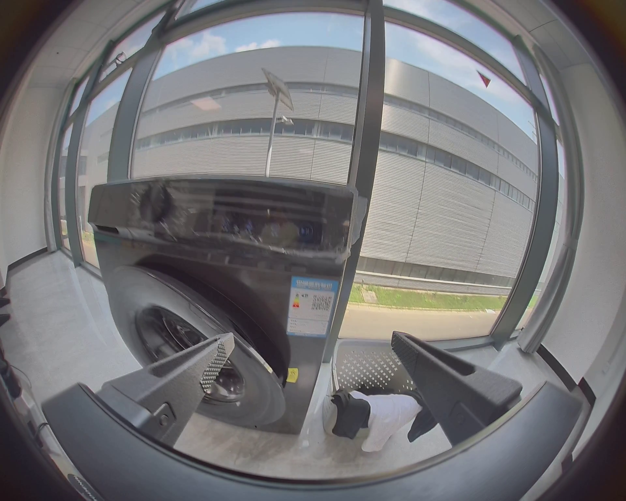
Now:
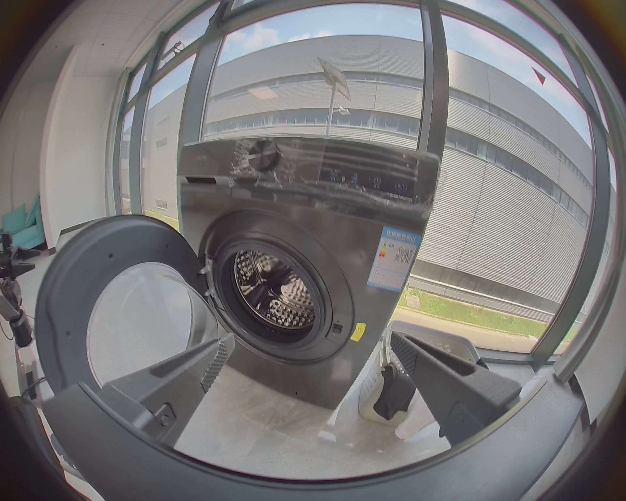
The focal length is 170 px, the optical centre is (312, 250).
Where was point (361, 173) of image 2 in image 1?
[255, 220]
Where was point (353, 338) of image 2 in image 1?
[289, 380]
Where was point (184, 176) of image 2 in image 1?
[94, 223]
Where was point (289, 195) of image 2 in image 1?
[184, 249]
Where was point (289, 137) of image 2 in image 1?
[177, 179]
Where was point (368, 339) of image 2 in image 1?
[305, 378]
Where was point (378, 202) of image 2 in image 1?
[278, 252]
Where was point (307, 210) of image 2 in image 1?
[205, 264]
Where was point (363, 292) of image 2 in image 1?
[285, 341]
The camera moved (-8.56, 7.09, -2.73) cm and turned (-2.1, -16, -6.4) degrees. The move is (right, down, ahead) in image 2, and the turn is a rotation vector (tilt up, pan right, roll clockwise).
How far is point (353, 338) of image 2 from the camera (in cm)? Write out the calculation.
Match in image 1: (289, 380)
Lens distortion: too large to triangulate
Estimated depth ≈ 36.9 cm
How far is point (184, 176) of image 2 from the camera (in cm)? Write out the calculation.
Match in image 1: (94, 223)
Lens distortion: too large to triangulate
Estimated depth ≈ 36.6 cm
